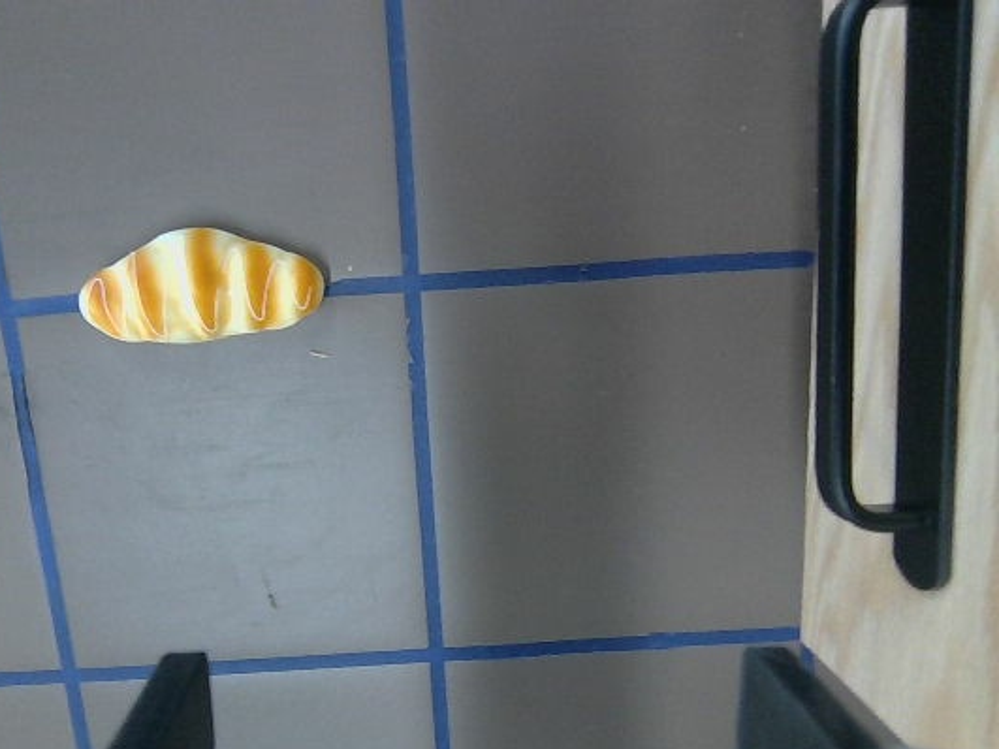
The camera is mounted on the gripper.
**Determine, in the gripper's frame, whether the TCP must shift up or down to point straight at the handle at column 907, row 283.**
Shift up.

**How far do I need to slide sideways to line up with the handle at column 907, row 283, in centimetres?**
Looks like 15.0 centimetres to the right.

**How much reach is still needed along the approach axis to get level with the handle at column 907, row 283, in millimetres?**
Roughly 153 millimetres.

